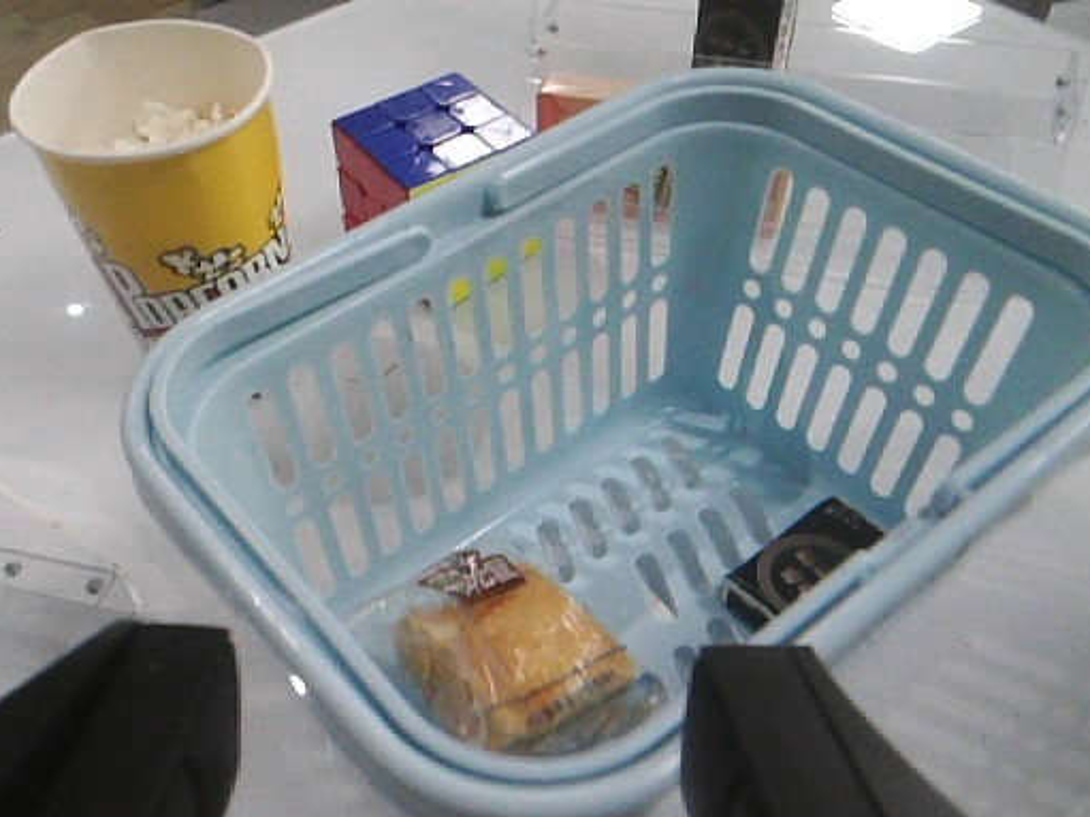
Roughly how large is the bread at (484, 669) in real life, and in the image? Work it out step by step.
Physical span ≈ 7.4 cm
Endpoints: (430, 701), (587, 611)
Apparent span = √((587 − 430)² + (701 − 611)²) = 181 px
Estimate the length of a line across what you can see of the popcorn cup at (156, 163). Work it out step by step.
Physical span ≈ 10.7 cm
Endpoints: (71, 215), (269, 97)
Apparent span = √((269 − 71)² + (215 − 97)²) = 230 px
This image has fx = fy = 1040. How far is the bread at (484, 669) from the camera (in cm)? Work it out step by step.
Depth = focal length × physical span / apparent span = 1040 × 7.4 / 181 = 42.5 cm
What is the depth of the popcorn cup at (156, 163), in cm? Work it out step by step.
Depth = focal length × physical span / apparent span = 1040 × 10.7 / 230 = 48.4 cm
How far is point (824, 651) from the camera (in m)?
0.266
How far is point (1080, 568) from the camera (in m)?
0.495
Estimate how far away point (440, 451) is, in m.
0.490
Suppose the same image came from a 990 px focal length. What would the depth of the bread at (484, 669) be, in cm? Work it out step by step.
Depth = focal length × physical span / apparent span = 990 × 7.4 / 181 = 40.5 cm
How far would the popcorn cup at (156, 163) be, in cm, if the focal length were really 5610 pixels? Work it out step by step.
Depth = focal length × physical span / apparent span = 5610 × 10.7 / 230 = 261.0 cm
